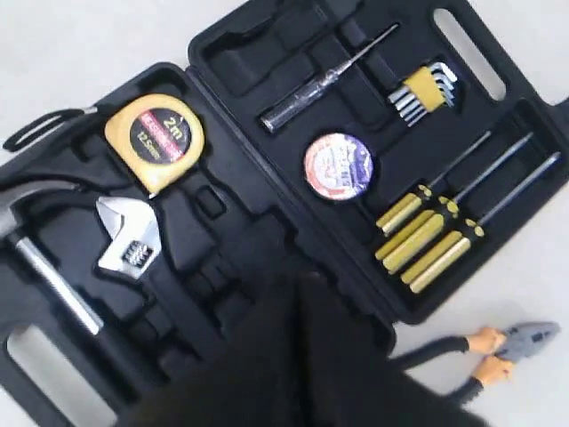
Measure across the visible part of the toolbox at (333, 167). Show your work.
Actual size ~ 38.0 cm
Edge pixels: (104, 320), (506, 53)
Apparent size = sqrt((506 - 104)**2 + (320 - 53)**2) = 483 px
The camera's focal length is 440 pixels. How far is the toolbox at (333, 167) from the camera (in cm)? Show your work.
Distance from the camera = focal length * actual size / apparent size = 440 * 38.0 / 483 = 34.6 cm
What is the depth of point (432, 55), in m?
0.36
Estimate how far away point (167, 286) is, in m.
0.30
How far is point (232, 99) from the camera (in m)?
0.32
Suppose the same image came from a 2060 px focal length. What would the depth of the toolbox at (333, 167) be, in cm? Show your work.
Distance from the camera = focal length * actual size / apparent size = 2060 * 38.0 / 483 = 162.1 cm
